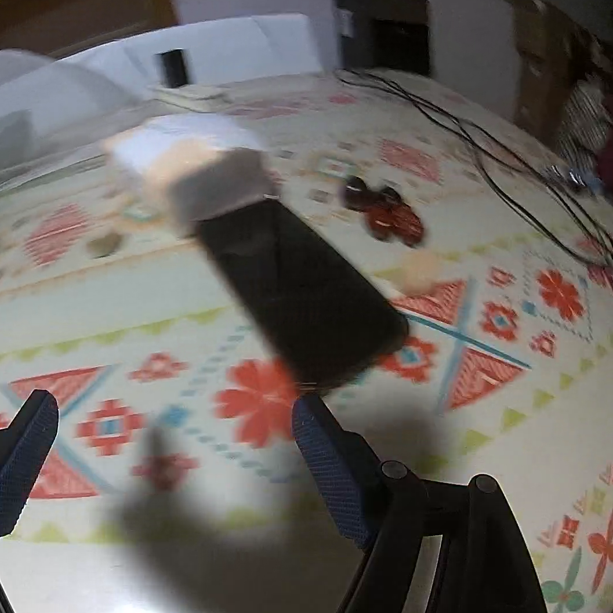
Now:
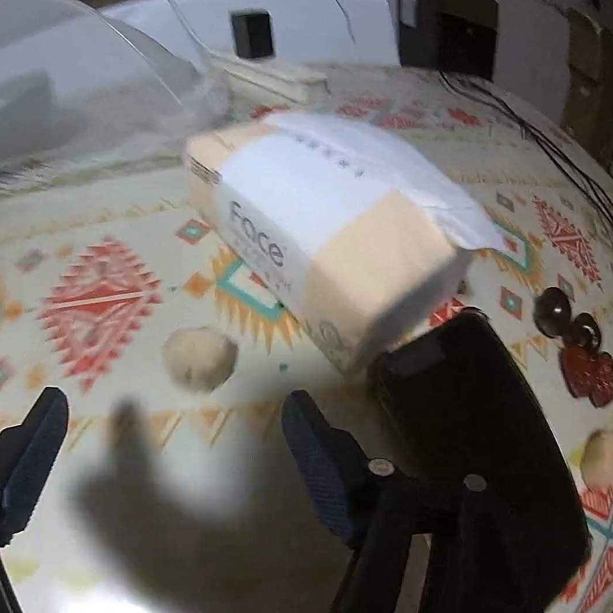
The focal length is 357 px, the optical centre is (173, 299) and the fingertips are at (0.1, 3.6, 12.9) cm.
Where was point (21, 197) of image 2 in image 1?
[13, 194]
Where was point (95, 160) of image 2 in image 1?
[61, 164]
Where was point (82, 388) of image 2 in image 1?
[43, 269]
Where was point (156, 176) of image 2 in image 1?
[97, 170]
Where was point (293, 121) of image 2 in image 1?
[159, 120]
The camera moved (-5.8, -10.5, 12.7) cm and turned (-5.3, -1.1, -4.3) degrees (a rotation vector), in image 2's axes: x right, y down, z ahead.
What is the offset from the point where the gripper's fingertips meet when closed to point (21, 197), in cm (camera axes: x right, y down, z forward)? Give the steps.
Match in image 1: (13, 194)
Lens distortion: too large to triangulate
Estimated depth ≈ 30.0 cm
Right of the camera ≈ -14.1 cm
Down from the camera ≈ -9.5 cm
Offset = (right, down, depth) - fingertips = (-14.1, -9.5, 30.0) - (0.1, 3.6, 12.9) = (-14.2, -13.1, 17.1) cm
Is that point where the fingertips would close? no
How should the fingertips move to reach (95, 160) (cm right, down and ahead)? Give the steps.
Match in image 1: (61, 164)
Lens distortion: too large to triangulate
Estimated depth ≈ 27.4 cm
Right of the camera ≈ -6.4 cm
Down from the camera ≈ -11.5 cm
Offset = (right, down, depth) - fingertips = (-6.4, -11.5, 27.4) - (0.1, 3.6, 12.9) = (-6.5, -15.1, 14.5) cm
Is that point where the fingertips would close? no
